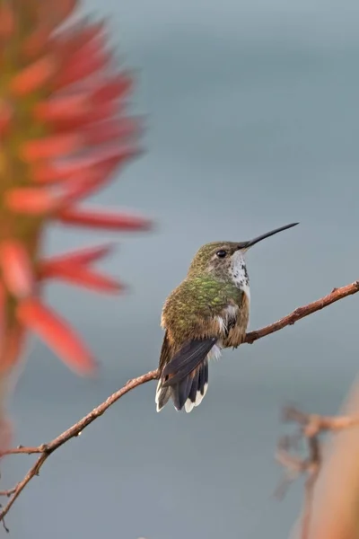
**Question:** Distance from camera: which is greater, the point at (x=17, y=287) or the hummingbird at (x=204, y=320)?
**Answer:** The hummingbird at (x=204, y=320) is further.

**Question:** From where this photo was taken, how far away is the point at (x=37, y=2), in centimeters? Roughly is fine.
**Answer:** The depth is 16 cm.

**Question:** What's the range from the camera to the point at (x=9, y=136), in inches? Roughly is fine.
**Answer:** The point at (x=9, y=136) sits about 6 in away.

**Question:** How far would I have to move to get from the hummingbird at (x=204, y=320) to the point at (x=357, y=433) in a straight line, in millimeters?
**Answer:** Roughly 162 mm in a straight line.

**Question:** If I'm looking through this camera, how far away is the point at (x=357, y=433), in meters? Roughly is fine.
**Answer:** I'd say 0.20 m.

